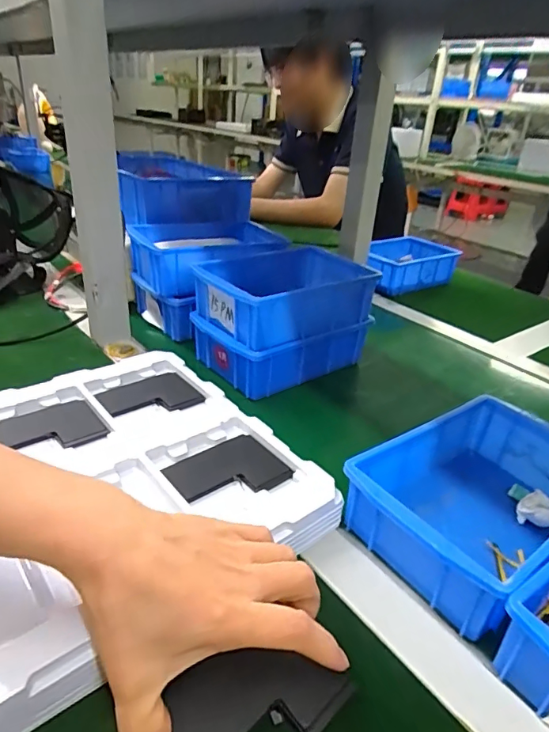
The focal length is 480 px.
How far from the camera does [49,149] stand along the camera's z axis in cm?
207.1

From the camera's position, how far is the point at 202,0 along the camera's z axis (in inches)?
29.44

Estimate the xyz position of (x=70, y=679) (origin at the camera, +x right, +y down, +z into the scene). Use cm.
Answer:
(-10.7, 16.5, 25.3)

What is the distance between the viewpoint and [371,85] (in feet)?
2.48

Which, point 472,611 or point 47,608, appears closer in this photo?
point 47,608

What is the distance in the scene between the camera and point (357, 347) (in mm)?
609

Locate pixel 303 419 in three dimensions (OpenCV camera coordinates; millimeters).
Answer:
(36, 67, 602)

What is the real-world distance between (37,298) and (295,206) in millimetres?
762

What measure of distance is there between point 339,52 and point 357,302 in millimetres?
932

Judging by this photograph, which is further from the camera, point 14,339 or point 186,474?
point 14,339

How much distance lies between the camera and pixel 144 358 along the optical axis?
536 millimetres

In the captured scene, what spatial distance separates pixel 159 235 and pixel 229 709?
624mm

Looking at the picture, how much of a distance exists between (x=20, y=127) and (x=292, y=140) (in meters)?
1.48

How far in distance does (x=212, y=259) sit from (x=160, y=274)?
2.90 inches

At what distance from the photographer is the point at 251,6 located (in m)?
0.78

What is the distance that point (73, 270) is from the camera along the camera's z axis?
2.533 feet

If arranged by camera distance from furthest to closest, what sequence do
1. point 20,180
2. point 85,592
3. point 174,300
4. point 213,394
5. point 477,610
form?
point 20,180 > point 174,300 > point 213,394 > point 477,610 > point 85,592

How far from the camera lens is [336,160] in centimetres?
130.7

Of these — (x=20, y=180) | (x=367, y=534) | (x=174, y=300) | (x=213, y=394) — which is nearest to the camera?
(x=367, y=534)

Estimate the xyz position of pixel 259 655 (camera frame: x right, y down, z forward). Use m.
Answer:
(-0.009, 0.162, 0.269)

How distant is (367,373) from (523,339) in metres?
0.32

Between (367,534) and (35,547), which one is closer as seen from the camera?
(35,547)

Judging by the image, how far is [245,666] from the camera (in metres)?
0.27
